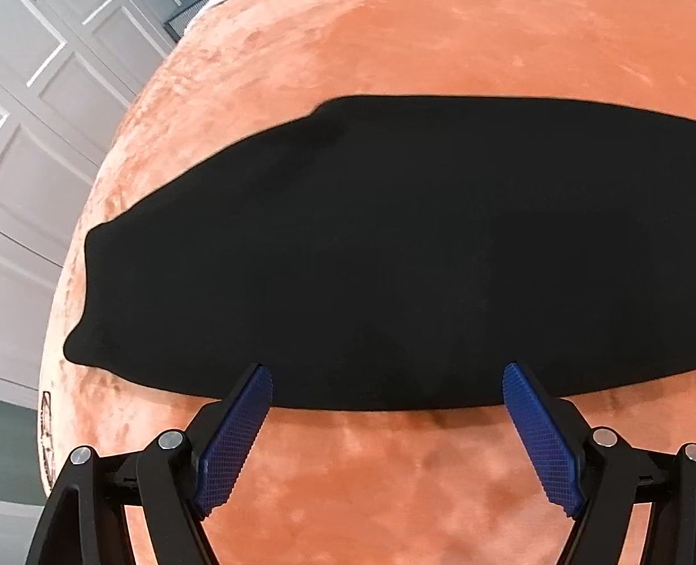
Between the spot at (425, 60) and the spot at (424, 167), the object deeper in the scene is the spot at (425, 60).
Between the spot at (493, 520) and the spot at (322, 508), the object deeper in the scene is the spot at (322, 508).
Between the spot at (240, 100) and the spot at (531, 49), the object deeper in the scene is the spot at (240, 100).
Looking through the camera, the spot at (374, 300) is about 20 centimeters away.
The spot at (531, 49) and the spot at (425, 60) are 11 centimeters apart.
